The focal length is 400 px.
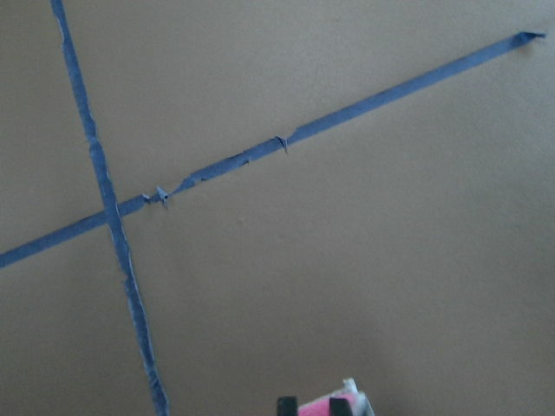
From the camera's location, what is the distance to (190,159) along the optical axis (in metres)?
0.283

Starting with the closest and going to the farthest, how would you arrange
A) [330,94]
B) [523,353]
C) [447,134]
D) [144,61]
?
[523,353] → [447,134] → [330,94] → [144,61]

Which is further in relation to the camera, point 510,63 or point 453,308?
point 510,63

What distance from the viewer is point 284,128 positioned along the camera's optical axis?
0.925ft

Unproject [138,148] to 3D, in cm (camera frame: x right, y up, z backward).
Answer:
(-10.2, 4.2, -29.2)

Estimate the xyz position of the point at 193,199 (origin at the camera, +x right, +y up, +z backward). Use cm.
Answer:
(-5.8, 0.5, -27.3)

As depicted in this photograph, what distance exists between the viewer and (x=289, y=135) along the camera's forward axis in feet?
0.918

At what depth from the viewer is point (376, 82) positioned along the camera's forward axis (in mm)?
284

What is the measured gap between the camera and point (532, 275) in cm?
23.1

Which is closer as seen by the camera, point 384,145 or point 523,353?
point 523,353

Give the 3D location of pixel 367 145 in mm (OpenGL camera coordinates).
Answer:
(60, 41, -270)

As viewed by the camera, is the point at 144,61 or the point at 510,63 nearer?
the point at 510,63

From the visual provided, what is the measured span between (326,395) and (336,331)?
0.115 feet

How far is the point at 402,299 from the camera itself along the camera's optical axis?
9.29 inches

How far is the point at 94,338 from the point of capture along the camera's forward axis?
0.824ft

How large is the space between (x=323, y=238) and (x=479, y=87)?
15.0 cm

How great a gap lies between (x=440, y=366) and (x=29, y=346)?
250mm

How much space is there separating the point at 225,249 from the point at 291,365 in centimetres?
8.1

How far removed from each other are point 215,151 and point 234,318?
0.116 metres

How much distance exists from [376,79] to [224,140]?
117 mm

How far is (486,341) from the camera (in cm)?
22.3

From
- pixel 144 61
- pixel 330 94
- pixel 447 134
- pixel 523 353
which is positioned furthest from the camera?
pixel 144 61

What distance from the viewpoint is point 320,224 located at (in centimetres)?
25.7
